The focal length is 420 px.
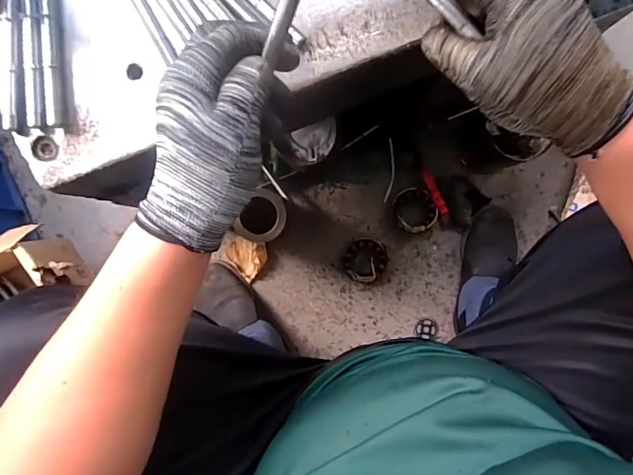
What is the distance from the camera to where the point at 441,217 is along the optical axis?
806mm

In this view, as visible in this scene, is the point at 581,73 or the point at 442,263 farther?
the point at 442,263

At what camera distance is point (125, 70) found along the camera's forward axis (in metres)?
0.399

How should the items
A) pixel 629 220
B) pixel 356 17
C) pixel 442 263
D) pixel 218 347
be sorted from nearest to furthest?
pixel 629 220 → pixel 356 17 → pixel 218 347 → pixel 442 263

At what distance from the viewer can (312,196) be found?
82.8 cm

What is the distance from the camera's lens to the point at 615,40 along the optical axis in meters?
0.788

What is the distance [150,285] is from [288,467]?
0.198 meters

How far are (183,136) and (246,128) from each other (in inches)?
1.44

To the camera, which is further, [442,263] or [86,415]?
[442,263]

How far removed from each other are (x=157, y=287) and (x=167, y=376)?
90 millimetres

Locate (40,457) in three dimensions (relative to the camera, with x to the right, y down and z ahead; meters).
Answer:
(-0.178, 0.146, 0.288)

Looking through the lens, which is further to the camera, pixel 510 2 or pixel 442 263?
pixel 442 263

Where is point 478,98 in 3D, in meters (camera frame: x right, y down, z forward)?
(0.103, -0.086, 0.262)

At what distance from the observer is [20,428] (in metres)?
0.291

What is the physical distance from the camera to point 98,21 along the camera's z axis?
0.396 meters

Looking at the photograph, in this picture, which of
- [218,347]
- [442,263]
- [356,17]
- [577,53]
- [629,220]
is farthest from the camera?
[442,263]

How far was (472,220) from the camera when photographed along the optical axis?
0.790 m

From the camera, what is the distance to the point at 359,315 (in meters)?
0.832

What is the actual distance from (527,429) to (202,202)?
29.9 cm

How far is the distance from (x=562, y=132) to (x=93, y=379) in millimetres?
347

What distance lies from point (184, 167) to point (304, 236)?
56.8 cm

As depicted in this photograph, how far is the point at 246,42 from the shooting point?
0.289m

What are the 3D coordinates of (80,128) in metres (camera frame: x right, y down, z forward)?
(-0.200, -0.091, 0.399)
